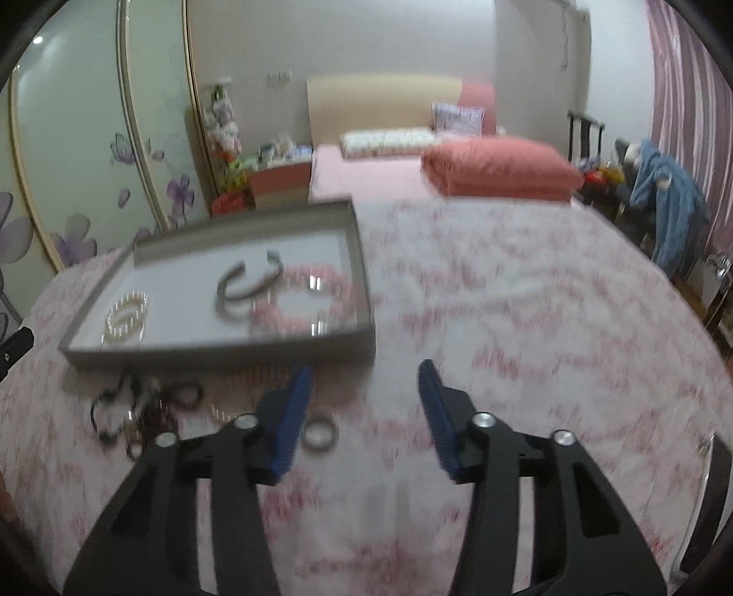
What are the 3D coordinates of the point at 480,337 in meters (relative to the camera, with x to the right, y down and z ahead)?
(0.084, 0.028, 0.193)

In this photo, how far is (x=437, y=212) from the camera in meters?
0.348

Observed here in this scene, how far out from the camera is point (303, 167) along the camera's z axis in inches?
67.41

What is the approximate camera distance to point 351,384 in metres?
0.173

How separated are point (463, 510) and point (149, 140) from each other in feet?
6.164

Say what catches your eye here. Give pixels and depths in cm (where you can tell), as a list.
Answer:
- ring (320,433)
- tray (220,355): 16.1 cm

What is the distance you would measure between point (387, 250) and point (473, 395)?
172 millimetres

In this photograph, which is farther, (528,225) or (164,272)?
(528,225)

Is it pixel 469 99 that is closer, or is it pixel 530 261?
pixel 530 261

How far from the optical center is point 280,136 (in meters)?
1.814

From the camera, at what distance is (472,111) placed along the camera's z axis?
1.709 meters

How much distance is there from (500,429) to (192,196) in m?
2.164

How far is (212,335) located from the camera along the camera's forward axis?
0.679 feet

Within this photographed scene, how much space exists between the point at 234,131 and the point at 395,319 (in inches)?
83.53

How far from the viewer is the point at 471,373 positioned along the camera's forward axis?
17.2 centimetres

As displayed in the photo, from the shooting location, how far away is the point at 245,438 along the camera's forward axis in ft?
0.221

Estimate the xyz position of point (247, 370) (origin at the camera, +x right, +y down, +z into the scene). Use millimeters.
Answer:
(-80, 48, 175)

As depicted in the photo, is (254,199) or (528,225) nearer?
(528,225)
